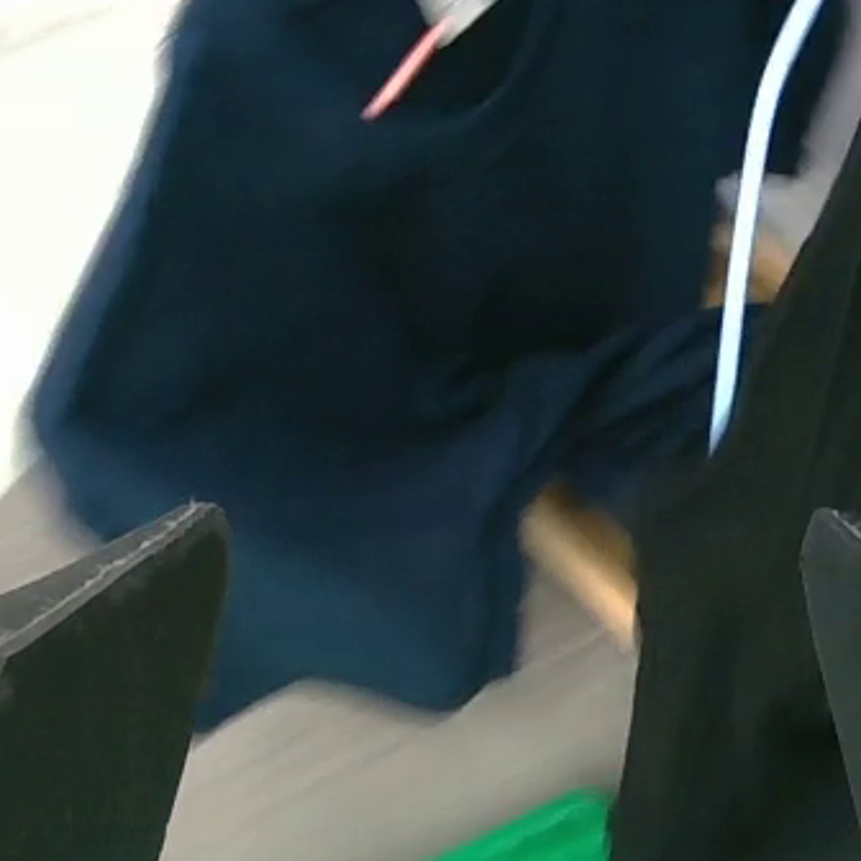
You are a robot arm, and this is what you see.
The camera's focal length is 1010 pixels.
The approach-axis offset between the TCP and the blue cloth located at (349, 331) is 18.5 centimetres.
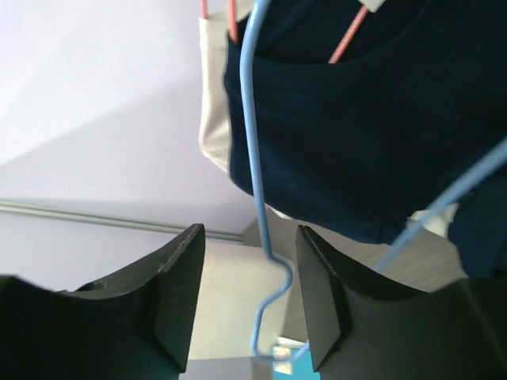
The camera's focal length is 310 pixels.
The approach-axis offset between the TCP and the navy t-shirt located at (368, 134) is 15.4 centimetres.
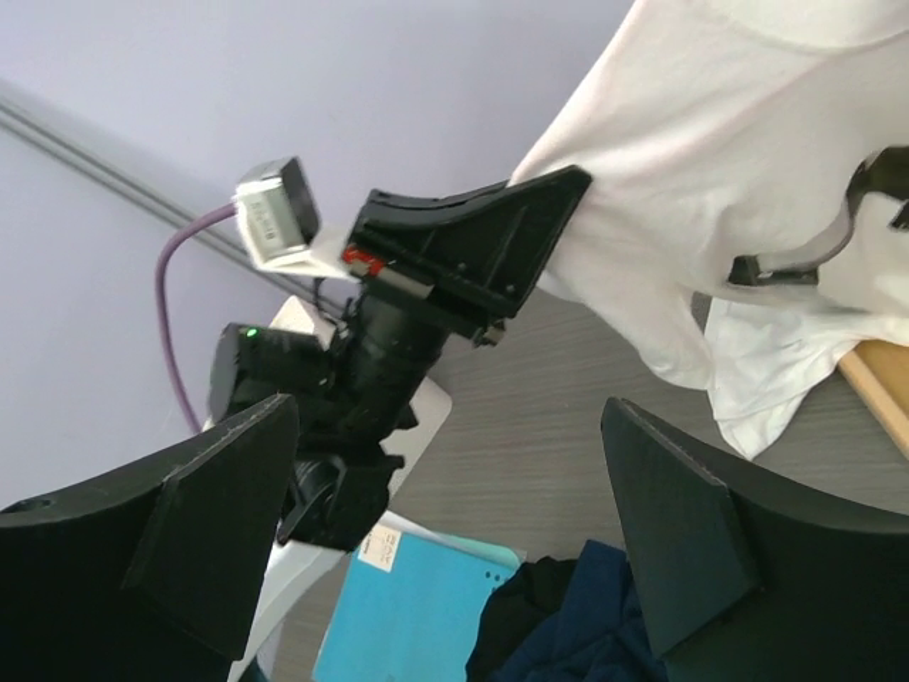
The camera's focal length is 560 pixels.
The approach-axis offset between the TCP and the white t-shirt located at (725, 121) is 19.2 centimetres.
